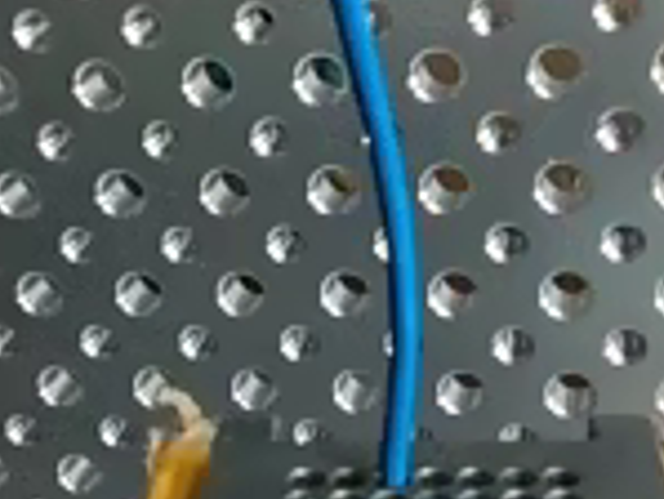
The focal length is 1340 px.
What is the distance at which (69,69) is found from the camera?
0.783 feet

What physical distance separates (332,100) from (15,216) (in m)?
0.07

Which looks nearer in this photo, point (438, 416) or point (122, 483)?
point (438, 416)

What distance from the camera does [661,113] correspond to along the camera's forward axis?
217 mm

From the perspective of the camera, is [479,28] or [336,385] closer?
[479,28]

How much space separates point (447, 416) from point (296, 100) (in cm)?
6.6

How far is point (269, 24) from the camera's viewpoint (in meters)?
0.23

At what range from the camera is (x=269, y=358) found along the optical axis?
9.96 inches

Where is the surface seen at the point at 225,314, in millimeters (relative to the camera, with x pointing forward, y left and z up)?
(251, 20, -12)

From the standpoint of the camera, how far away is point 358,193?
0.773ft

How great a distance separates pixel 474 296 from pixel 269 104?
0.162 ft

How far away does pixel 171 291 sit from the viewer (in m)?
0.25

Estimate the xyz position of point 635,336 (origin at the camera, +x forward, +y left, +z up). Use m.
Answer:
(0.236, -0.054, -0.016)

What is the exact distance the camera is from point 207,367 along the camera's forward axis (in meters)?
0.26

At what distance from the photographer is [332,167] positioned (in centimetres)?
23.5

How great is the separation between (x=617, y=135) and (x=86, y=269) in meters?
0.10

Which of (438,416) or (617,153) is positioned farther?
(438,416)

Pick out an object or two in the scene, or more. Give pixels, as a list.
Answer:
- blue cable [385, 149]
